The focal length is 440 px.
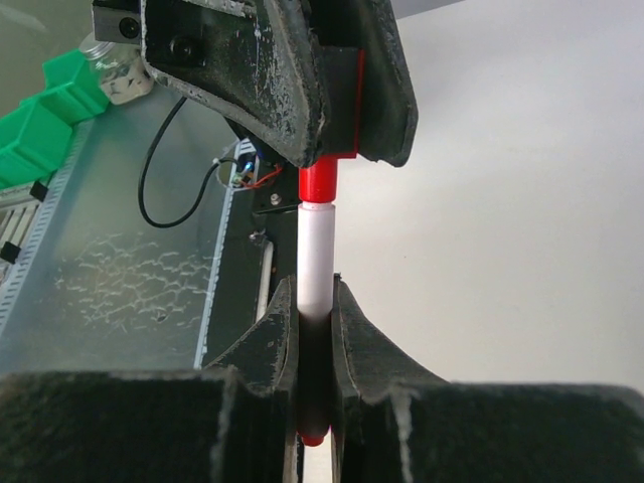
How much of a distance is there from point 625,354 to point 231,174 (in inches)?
19.27

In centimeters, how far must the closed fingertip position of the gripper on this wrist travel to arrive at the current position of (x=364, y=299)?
30.4

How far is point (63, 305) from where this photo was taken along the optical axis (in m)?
0.588

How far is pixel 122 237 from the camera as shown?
620mm

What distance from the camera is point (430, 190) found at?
489mm

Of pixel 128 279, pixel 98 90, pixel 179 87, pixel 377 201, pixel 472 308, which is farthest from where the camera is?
pixel 98 90

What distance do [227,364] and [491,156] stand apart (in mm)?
469

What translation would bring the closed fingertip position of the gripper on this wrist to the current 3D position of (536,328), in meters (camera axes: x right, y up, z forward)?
(0.190, -0.059, 0.228)

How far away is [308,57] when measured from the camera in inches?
3.11

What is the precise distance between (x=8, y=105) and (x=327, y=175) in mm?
2293

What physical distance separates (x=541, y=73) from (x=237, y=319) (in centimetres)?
46.3

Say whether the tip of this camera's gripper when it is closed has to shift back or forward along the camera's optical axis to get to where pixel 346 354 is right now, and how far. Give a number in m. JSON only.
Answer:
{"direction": "back", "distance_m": 0.063}

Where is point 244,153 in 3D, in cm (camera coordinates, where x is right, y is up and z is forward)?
(-11.2, 12.6, 62.1)

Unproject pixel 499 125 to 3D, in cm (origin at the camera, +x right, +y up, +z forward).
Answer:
(20.7, 13.6, 50.4)

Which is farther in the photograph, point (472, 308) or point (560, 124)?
point (560, 124)

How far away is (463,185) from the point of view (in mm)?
478

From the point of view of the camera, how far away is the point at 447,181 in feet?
1.599

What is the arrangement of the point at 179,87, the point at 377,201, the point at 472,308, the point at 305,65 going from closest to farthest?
the point at 305,65, the point at 179,87, the point at 472,308, the point at 377,201

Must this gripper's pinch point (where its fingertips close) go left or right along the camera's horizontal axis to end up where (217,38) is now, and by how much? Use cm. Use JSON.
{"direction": "left", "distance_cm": 2.6}

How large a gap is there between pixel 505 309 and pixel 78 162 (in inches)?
28.85

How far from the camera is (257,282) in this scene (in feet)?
1.632

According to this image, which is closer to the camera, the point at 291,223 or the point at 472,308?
the point at 472,308

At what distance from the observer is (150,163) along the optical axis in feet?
2.262

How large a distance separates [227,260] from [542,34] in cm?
49.3

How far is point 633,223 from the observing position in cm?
39.5

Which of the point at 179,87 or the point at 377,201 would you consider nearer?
the point at 179,87

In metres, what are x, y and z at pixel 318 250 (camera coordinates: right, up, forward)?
(-0.001, -0.002, 0.103)
